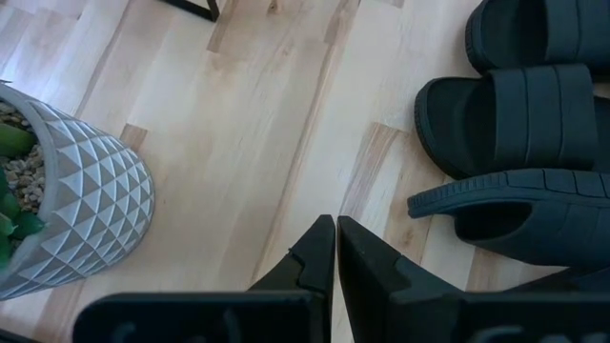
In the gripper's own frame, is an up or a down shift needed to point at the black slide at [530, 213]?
down

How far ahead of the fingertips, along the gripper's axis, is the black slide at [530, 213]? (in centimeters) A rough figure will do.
8 cm

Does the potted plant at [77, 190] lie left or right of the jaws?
left

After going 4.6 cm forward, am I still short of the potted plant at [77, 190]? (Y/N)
Y

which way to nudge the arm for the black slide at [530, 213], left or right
right

